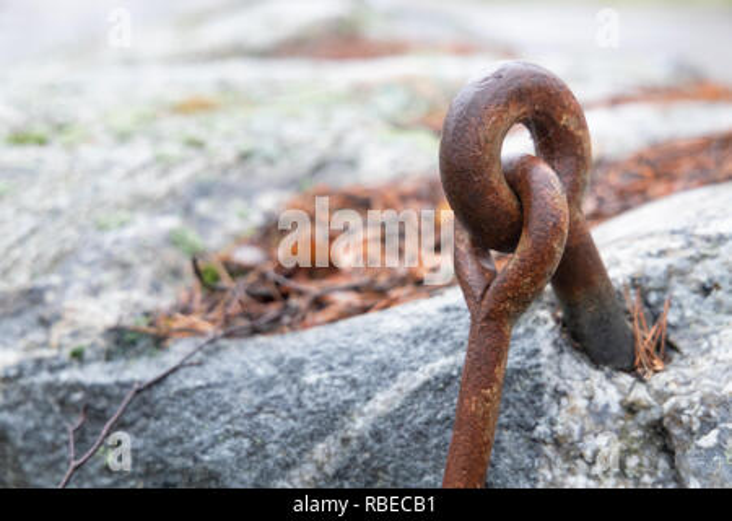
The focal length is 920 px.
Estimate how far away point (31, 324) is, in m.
0.612
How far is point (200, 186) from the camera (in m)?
0.768
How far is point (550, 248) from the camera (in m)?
0.415
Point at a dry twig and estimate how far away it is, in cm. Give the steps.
Position in the image: (122, 409)
Endpoints: (59, 484), (230, 331)
Apparent size = sqrt((230 - 59)^2 + (484 - 331)^2) = 229 px
True size ≈ 13.0 cm
Depth = focal length * true size / apparent size = 920 * 13.0 / 229 = 52.2 cm
